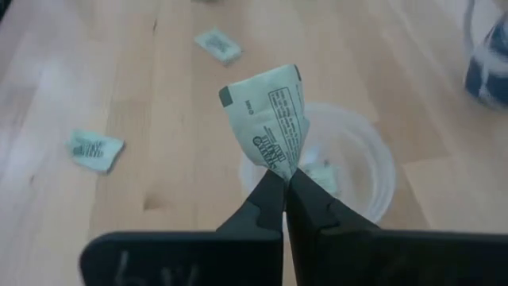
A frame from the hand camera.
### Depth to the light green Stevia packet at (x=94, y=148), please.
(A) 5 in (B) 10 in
B

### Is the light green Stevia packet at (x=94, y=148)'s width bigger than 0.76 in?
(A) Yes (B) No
A

